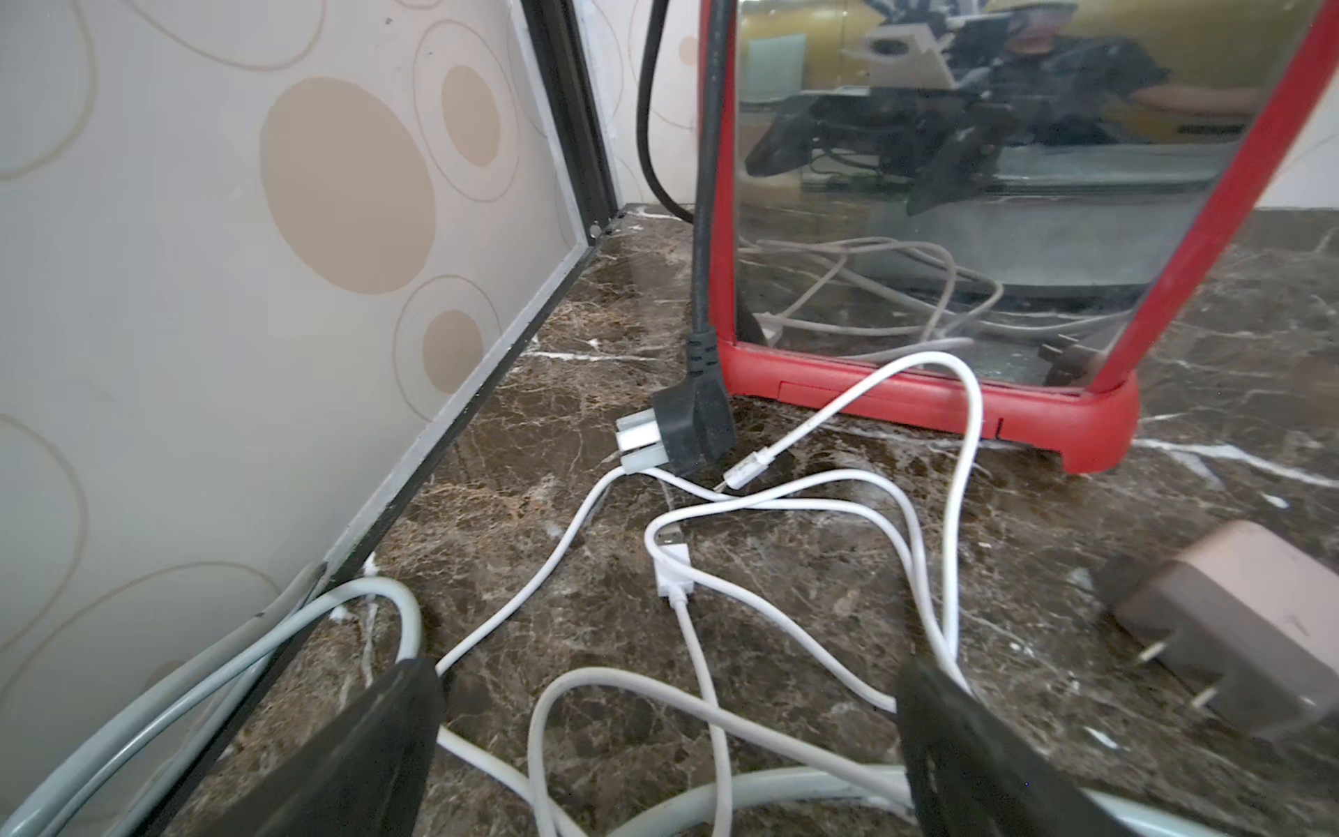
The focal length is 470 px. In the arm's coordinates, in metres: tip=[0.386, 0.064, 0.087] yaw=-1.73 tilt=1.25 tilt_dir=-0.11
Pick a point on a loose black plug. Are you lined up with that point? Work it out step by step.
Loose black plug: pixel (697, 427)
Going straight down, the gripper lands at: (700, 769)
Error right in the image: about 0.009 m
Error up in the image: about 0.105 m
Image right, in the arm's axes = (cos(yaw), sin(yaw)) = (cos(-1.73), sin(-1.73)) = (-0.159, -0.987)
Image up, in the arm's axes = (-sin(yaw), cos(yaw)) = (0.987, -0.159)
Move = error right * image right + error up * image up = 0.009 * (-0.159, -0.987) + 0.105 * (0.987, -0.159) = (0.102, -0.026) m
New position = tip + move = (0.386, 0.064) + (0.102, -0.026) = (0.488, 0.038) m
Distance to move = sqrt(0.102^2 + (-0.026)^2) = 0.105 m
Lined up (within 0.02 m)? 0.105 >= 0.02, so no
